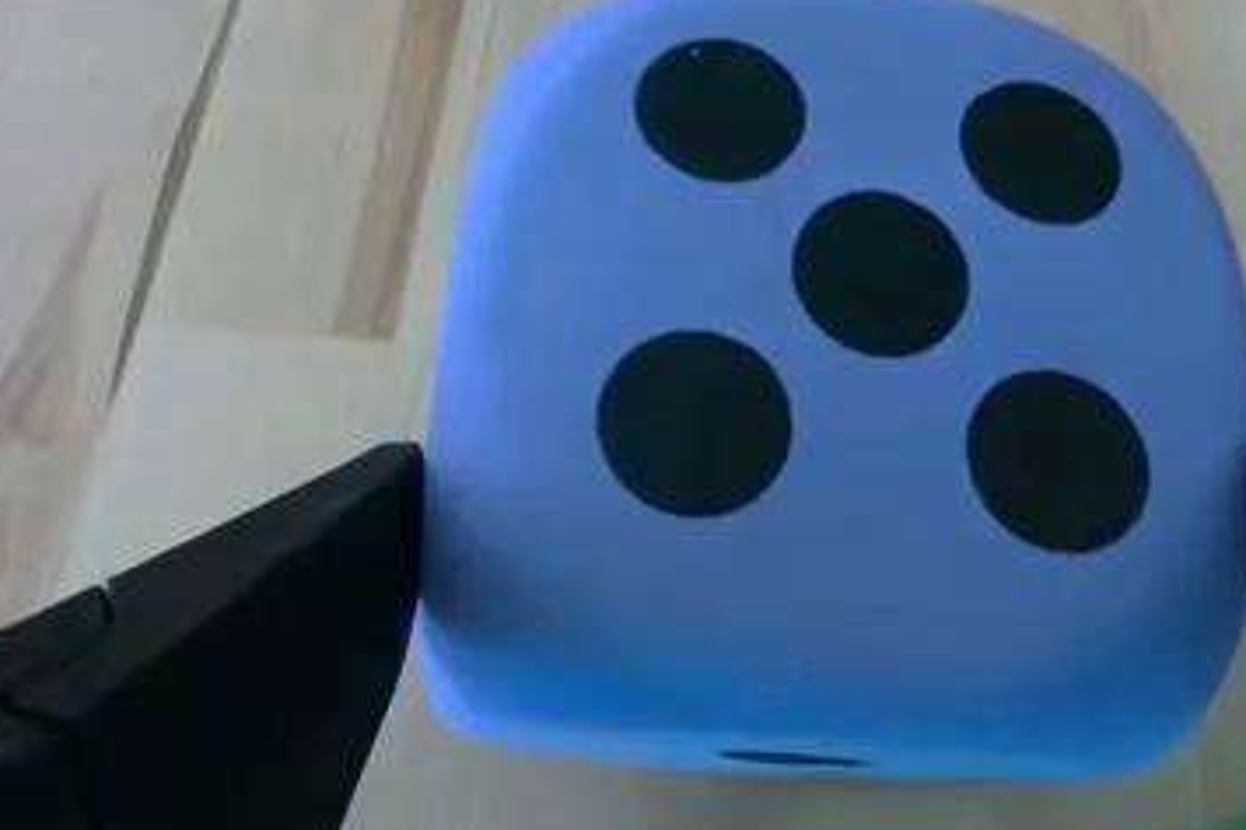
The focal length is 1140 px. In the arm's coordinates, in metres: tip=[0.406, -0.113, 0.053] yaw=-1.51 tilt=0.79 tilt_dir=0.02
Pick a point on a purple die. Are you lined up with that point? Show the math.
Purple die: at (838, 379)
Going straight down, the gripper lands at: (845, 484)
Offset right in the picture: about -0.002 m
Offset up in the picture: about 0.007 m
Picture right, in the arm's axes = (cos(yaw), sin(yaw)) = (cos(-1.51), sin(-1.51)) = (0.061, -0.998)
Picture up, in the arm's axes = (-sin(yaw), cos(yaw)) = (0.998, 0.061)
Move = offset right * picture right + offset up * picture up = -0.002 * (0.061, -0.998) + 0.007 * (0.998, 0.061) = (0.007, 0.002) m
Target = tip + move = (0.406, -0.113) + (0.007, 0.002) = (0.413, -0.111) m
Length of the move = sqrt(0.007^2 + 0.002^2) = 0.007 m
Lined up (within 0.02 m)? 0.007 < 0.02, so yes
